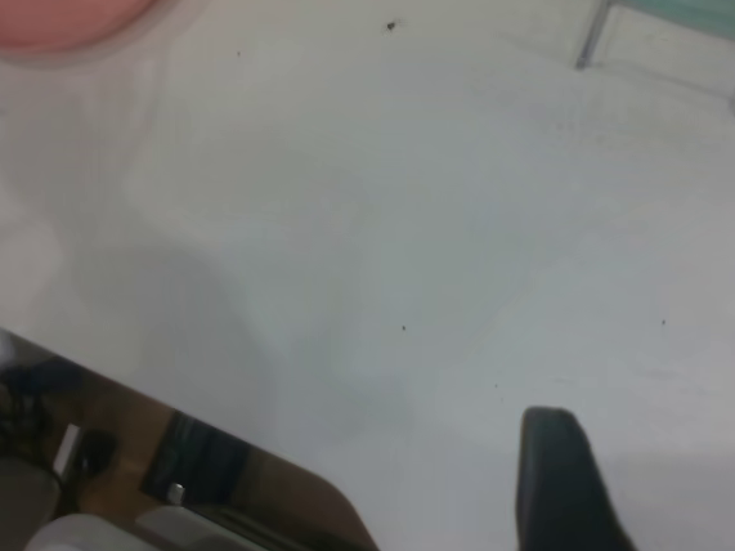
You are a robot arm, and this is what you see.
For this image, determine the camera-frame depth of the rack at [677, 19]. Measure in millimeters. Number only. 408
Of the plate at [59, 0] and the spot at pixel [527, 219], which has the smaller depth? spot at pixel [527, 219]
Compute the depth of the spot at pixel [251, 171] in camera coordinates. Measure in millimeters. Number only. 451
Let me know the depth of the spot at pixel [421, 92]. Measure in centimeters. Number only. 43.6
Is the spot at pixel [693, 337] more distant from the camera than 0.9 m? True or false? false
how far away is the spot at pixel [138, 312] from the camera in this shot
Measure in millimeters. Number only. 448
